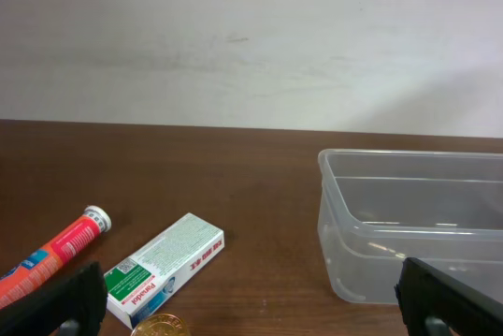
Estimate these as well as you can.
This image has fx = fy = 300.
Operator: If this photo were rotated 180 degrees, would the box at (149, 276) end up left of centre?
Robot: No
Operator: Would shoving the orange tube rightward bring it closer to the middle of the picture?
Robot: Yes
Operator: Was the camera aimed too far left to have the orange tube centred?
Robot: No
